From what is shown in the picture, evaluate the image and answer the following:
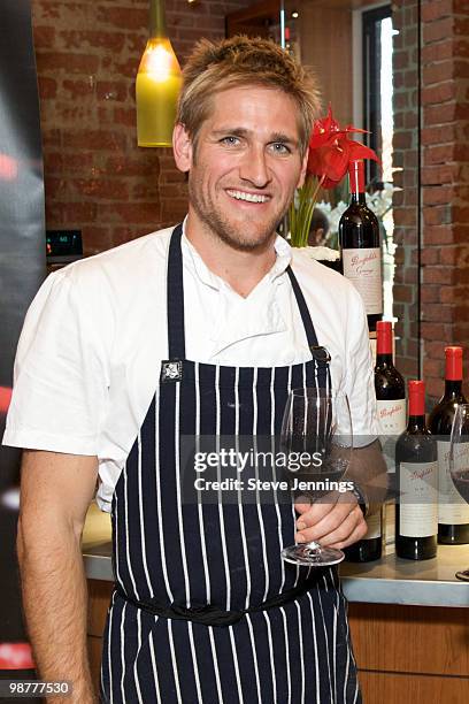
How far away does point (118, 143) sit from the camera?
176 inches

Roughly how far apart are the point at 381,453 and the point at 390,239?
3.26m

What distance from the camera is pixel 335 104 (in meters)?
5.38

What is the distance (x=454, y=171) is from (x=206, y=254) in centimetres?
314

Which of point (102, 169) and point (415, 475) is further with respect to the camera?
point (102, 169)

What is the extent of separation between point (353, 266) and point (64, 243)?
2.21 meters

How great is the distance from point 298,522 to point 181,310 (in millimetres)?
384

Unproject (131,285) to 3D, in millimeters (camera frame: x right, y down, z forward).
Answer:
(-162, -104, 1576)

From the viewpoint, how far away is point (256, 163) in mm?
1570

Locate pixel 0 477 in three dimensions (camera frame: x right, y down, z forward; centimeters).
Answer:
(-47, 25, 200)

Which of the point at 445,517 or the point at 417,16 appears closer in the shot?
the point at 445,517

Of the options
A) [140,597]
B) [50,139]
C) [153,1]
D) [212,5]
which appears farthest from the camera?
[212,5]

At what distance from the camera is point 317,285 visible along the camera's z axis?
1761mm

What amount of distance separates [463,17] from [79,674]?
3.81 metres

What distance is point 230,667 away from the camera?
1.54 metres

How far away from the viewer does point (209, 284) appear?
163cm

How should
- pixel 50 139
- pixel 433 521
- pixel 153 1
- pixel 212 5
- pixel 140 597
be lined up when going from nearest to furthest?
pixel 140 597, pixel 433 521, pixel 153 1, pixel 50 139, pixel 212 5

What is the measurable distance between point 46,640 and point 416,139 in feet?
12.1

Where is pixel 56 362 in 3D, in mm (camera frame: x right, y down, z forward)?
(-265, 16, 1490)

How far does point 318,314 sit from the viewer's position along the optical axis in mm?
1717

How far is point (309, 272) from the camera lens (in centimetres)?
179

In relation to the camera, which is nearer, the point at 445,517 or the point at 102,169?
the point at 445,517

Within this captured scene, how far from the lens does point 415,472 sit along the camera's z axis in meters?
1.80
